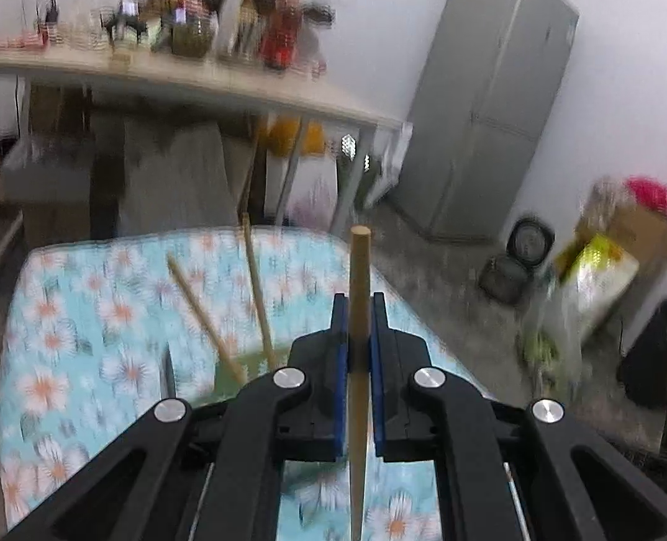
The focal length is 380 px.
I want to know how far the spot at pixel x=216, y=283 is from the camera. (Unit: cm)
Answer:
52.9 cm
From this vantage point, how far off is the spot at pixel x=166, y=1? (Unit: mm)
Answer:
1185 mm
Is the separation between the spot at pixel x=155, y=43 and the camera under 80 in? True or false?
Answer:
True
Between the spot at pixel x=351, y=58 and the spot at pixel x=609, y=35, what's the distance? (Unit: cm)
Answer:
163.7 cm
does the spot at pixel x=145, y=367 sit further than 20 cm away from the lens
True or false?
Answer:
True
